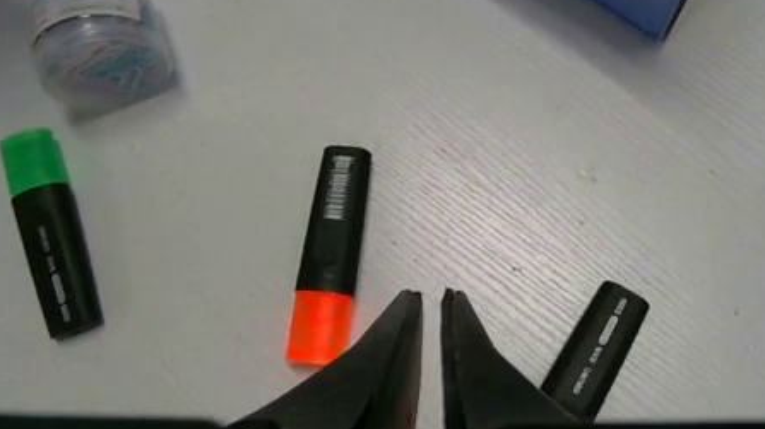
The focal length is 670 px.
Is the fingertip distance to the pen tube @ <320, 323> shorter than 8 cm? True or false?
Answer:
false
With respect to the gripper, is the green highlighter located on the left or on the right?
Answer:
Left.
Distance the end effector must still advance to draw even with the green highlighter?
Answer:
Estimated 13.1 cm.
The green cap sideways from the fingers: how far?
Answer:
It comes to 20.5 cm to the left.
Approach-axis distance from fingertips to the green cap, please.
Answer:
15.4 cm or so.
